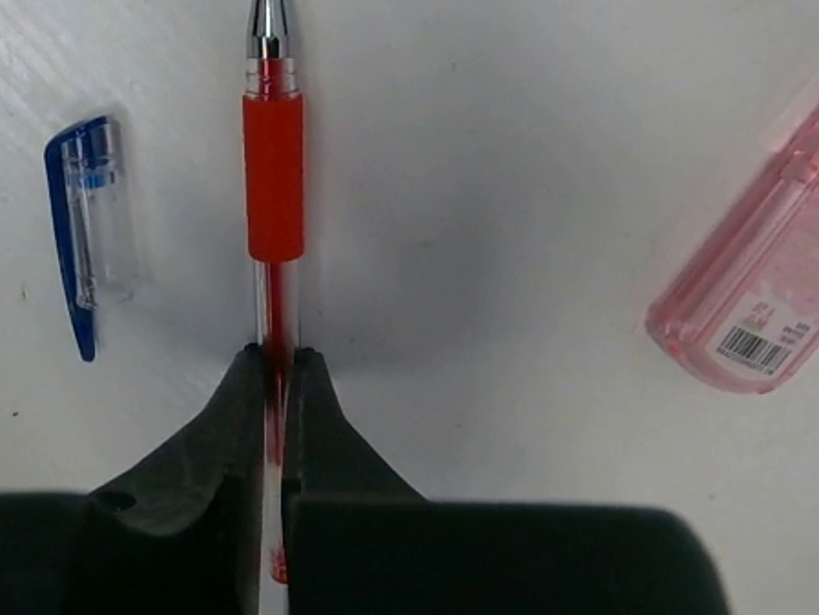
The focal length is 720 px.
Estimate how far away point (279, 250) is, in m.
0.13
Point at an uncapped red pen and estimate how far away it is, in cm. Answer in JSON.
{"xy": [272, 179], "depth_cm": 12.3}
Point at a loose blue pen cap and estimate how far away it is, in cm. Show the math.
Position in the image: (90, 227)
Endpoints: (57, 242), (131, 233)
Size in pixels = sqrt((131 - 57)^2 + (242 - 233)^2) = 75 px
Actual size ≈ 1.4 cm
Depth = focal length * actual size / size in pixels = 720 * 1.4 / 75 = 13.4 cm
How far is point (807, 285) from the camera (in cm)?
12.5
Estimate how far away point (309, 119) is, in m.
0.13
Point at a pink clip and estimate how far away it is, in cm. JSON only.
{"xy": [787, 263], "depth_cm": 12.4}
